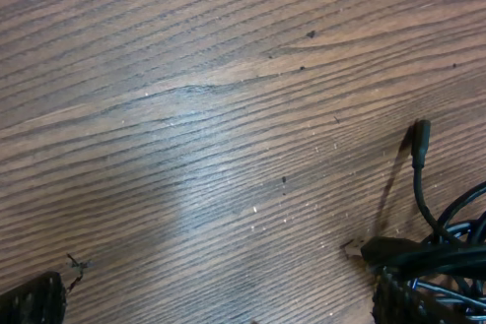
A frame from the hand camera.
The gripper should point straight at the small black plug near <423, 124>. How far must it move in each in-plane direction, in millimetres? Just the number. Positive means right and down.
+130, -13
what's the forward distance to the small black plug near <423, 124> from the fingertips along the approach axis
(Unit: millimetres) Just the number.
130
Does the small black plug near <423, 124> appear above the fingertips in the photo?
yes
